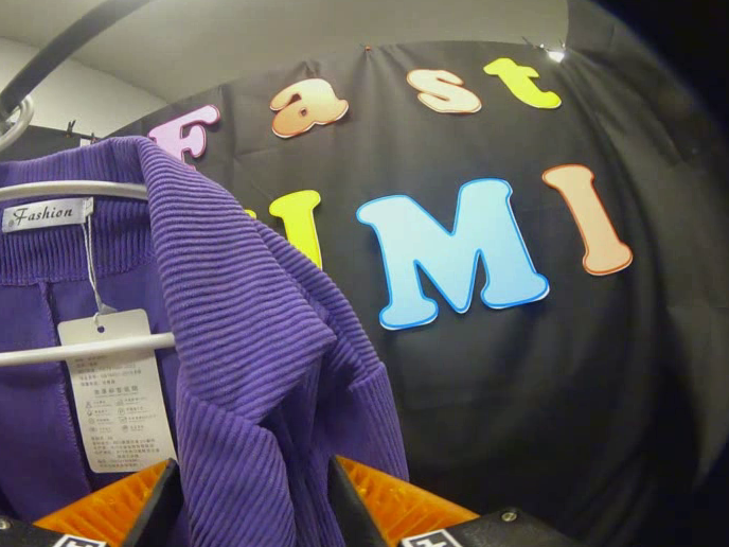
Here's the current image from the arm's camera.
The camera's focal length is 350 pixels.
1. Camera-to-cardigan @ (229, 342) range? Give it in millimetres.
113
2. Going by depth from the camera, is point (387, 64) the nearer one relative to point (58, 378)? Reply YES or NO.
NO.
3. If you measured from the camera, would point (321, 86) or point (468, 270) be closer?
point (468, 270)
